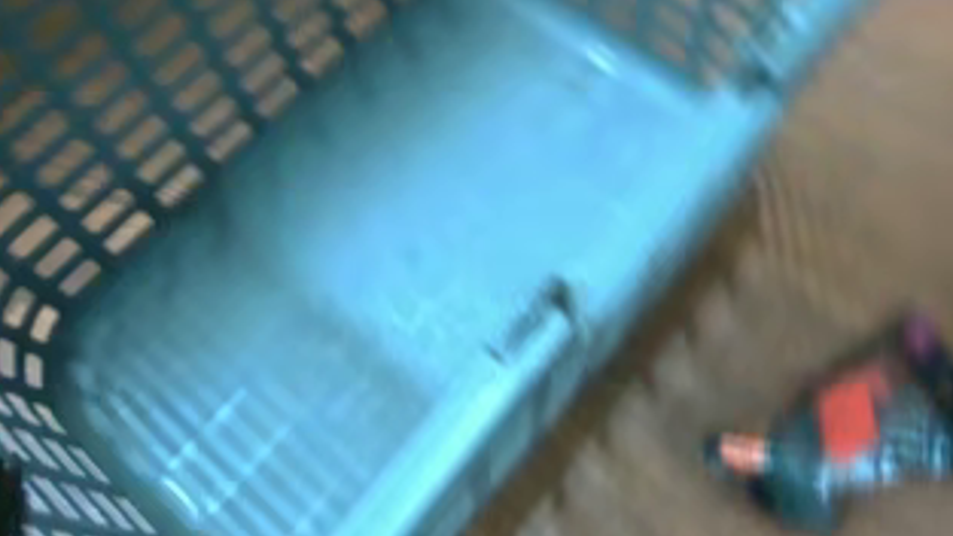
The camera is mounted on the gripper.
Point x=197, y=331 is 3 cm above the table.
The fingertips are 41 cm off the table.
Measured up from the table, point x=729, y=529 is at 0 cm.
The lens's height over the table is 51 cm.
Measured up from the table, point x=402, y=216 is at 3 cm.
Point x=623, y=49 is 3 cm above the table.
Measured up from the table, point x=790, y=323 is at 0 cm.
